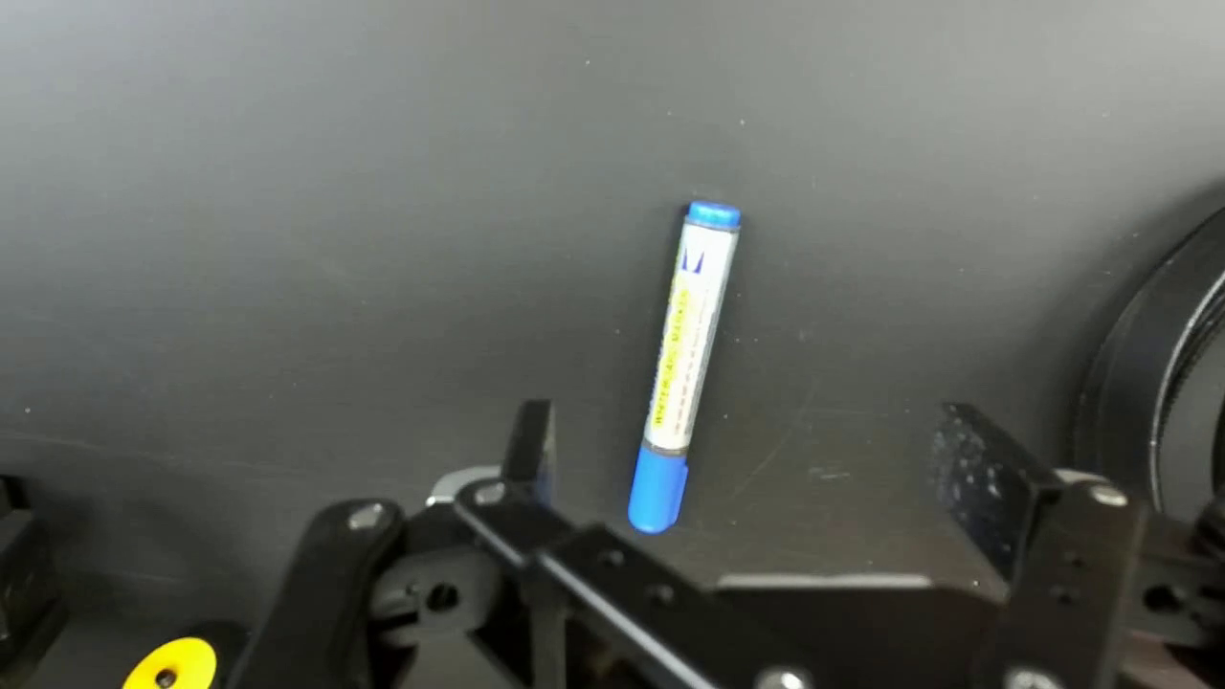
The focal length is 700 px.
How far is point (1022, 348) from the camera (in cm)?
27.1
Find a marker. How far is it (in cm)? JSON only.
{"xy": [712, 221], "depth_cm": 23.3}
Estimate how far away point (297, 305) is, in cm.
25.2
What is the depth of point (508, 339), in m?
0.260
